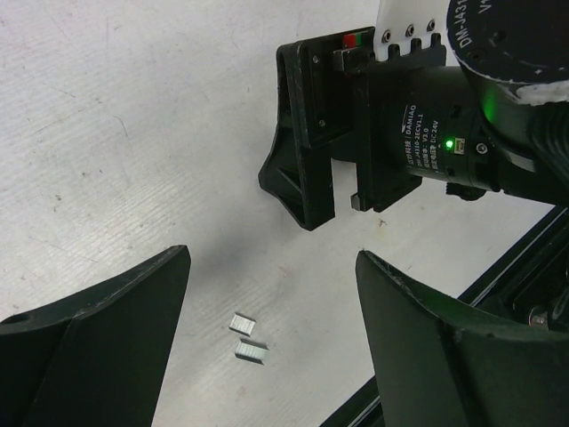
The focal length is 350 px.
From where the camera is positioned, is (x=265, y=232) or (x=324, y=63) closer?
(x=324, y=63)

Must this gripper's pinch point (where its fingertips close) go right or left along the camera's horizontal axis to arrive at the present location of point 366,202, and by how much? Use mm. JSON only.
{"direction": "right", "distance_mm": 52}

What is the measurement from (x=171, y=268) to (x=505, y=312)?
34.9 cm

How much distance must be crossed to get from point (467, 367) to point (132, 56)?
0.968 ft

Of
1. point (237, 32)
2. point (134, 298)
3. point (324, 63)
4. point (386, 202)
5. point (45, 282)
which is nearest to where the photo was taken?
point (134, 298)

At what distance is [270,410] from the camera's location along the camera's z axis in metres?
0.281

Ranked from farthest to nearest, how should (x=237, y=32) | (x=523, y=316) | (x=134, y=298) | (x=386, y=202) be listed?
1. (x=523, y=316)
2. (x=237, y=32)
3. (x=386, y=202)
4. (x=134, y=298)

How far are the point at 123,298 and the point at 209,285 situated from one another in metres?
0.186

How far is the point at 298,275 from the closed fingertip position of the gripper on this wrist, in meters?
0.149

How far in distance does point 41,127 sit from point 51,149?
1.7 centimetres

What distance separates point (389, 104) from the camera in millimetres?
173

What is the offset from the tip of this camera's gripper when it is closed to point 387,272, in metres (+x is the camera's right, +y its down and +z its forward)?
(0.038, 0.001, -0.038)

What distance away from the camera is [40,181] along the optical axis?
0.244 meters

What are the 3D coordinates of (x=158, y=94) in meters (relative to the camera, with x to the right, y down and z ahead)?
(-0.096, -0.095, 0.271)

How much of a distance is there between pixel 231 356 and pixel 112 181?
16.1 cm

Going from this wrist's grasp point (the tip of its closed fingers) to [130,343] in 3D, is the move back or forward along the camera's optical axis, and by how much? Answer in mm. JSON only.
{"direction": "back", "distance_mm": 54}

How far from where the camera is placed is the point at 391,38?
166mm

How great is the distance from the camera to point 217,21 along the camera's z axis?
0.287m

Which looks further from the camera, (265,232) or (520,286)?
(520,286)

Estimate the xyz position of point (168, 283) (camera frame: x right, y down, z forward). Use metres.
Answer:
(-0.041, 0.024, 0.125)

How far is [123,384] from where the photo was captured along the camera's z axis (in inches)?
3.60

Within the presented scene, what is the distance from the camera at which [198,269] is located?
0.271 m

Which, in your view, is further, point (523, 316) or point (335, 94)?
point (523, 316)

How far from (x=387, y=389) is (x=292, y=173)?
146mm

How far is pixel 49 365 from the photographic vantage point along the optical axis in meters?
0.063

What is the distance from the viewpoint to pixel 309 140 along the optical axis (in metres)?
0.173

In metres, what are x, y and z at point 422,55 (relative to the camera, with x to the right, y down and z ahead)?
(0.073, -0.084, 0.180)
